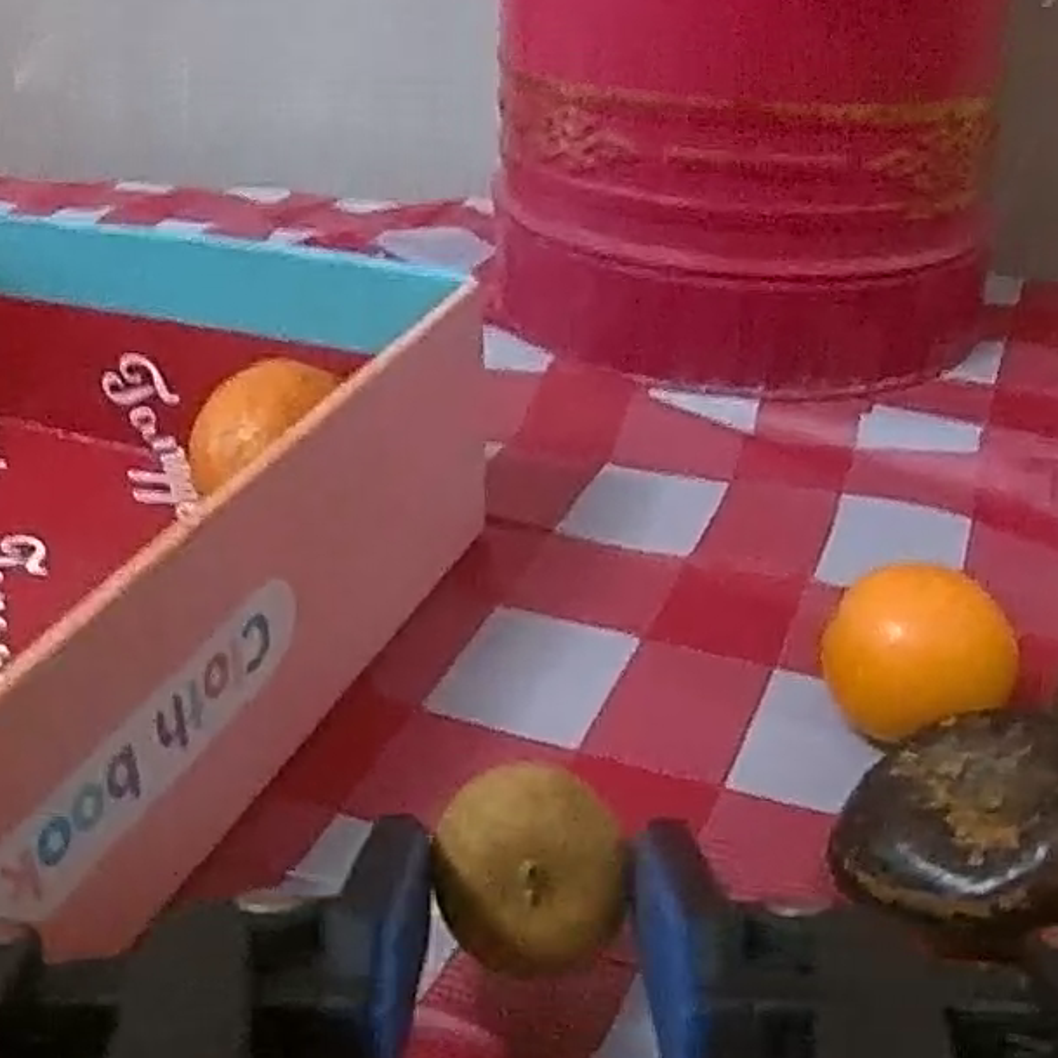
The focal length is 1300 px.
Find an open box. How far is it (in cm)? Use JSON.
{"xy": [202, 700], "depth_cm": 18.4}
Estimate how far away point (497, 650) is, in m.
0.247
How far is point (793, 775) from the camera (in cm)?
21.5
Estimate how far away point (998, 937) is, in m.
0.165
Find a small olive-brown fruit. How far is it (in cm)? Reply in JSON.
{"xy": [530, 869], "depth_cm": 12.7}
